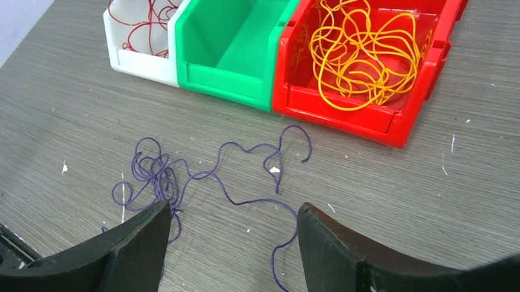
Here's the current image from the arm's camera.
> If someone dragged the red plastic bin at <378, 123> to the white plastic bin at <139, 63>, would that drag bring the object closer to the camera or farther from it?
1: farther 2: closer
1
> quick one: does the red plastic bin at <378, 123> have to move left or right to line up with the gripper?
1: left 2: right
1
> In image coordinates, must the white plastic bin at <139, 63> move up or down to reach the red plastic bin at <378, 123>?
1: down 2: up
1
> Considering only horizontal position, should the white plastic bin at <139, 63> be moved right or left to be centred in the frame?
1: right 2: left
1
